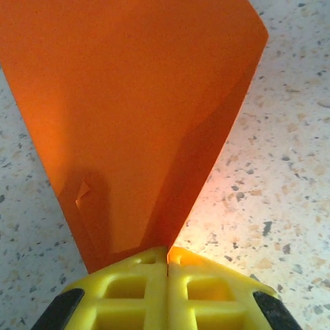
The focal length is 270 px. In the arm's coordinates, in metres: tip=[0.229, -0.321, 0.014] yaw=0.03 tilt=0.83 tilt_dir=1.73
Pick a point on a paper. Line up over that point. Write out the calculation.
Paper: pixel (130, 117)
Going straight down, the gripper lands at: (169, 262)
Error right in the image ≈ -0.014 m
Error up in the image ≈ 0.055 m
Image right, in the arm's axes = (cos(yaw), sin(yaw)) = (cos(0.03), sin(0.03)) = (1.000, 0.030)
Image up, in the arm's axes = (-sin(yaw), cos(yaw)) = (-0.030, 1.000)
Move = error right × image right + error up × image up = -0.014 × (1.000, 0.030) + 0.055 × (-0.030, 1.000) = (-0.016, 0.055) m
New position = tip + move = (0.229, -0.321) + (-0.016, 0.055) = (0.213, -0.266) m
Distance to move = √((-0.016)² + 0.055²) = 0.057 m
Already lined up (within 0.02 m)? 0.057 ≥ 0.02, so no
